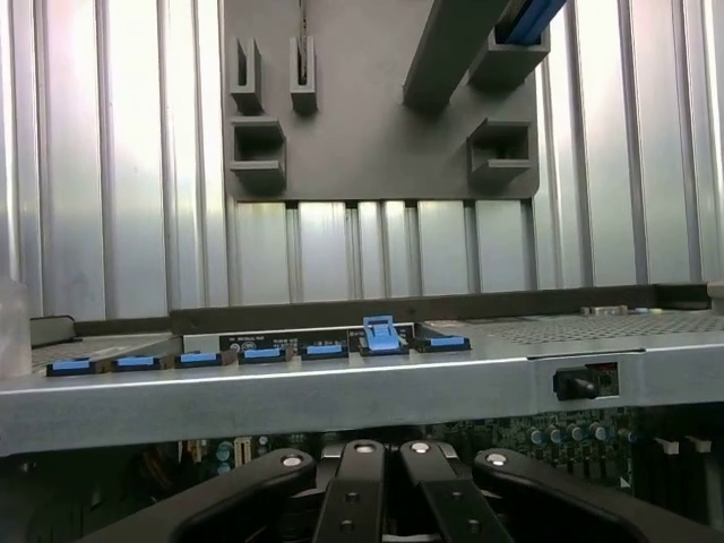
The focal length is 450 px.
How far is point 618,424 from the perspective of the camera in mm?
281

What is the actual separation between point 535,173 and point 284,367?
0.788ft

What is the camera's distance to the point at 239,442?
0.843 ft

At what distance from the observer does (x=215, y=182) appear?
295 mm

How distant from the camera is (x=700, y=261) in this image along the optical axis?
1.014ft

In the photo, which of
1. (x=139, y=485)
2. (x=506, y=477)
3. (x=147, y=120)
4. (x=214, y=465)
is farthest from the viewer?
(x=147, y=120)

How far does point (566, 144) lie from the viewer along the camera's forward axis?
309 mm

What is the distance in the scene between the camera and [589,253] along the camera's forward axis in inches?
12.02

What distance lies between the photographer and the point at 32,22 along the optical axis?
0.964 ft

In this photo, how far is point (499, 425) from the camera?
27.7 cm

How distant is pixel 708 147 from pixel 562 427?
0.23 m

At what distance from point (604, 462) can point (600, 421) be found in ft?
0.08

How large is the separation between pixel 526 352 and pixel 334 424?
0.205ft

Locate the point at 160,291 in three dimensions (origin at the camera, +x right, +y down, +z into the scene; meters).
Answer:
(-0.130, 0.009, 0.288)

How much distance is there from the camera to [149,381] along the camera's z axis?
0.403 ft

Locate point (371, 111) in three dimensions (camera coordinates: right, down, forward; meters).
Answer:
(0.007, -0.111, 0.297)

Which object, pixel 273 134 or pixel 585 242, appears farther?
pixel 585 242

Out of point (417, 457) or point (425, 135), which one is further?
point (425, 135)

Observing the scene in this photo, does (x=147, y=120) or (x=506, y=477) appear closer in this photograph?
(x=506, y=477)

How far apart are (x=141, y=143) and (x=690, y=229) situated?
0.38 meters

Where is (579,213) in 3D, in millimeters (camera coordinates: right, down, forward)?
(152, -44, 307)

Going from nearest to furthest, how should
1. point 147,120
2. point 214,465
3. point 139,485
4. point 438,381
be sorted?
point 438,381, point 139,485, point 214,465, point 147,120

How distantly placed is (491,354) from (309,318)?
0.523 ft
